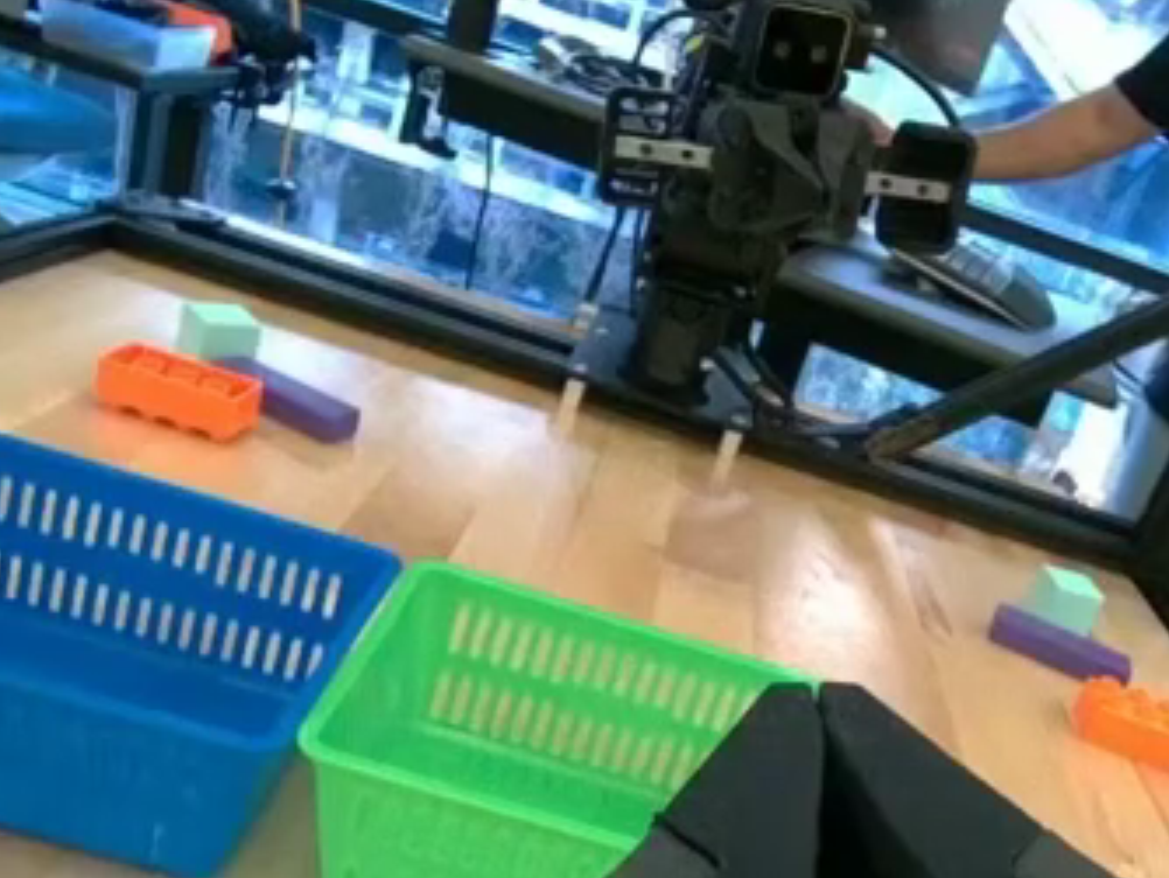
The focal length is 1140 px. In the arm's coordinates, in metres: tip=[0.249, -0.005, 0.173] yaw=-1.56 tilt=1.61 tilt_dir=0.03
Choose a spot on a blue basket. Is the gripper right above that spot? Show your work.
Blue basket: at (5, 634)
Spot straight below the gripper: below the picture
Gap right in the picture ≈ -0.197 m
Gap up in the picture ≈ 0.235 m
Picture right, in the arm's axes = (cos(yaw), sin(yaw)) = (cos(-1.56), sin(-1.56)) = (0.011, -1.000)
Picture up, in the arm's axes = (-sin(yaw), cos(yaw)) = (1.000, 0.011)
Move = gap right × picture right + gap up × picture up = -0.197 × (0.011, -1.000) + 0.235 × (1.000, 0.011) = (0.233, 0.200) m
Target = tip + move = (0.249, -0.005) + (0.233, 0.200) = (0.482, 0.195) m
Length of the move = √(0.233² + 0.200²) = 0.307 m
Lined up (within 0.02 m)? 0.307 ≥ 0.02, so no
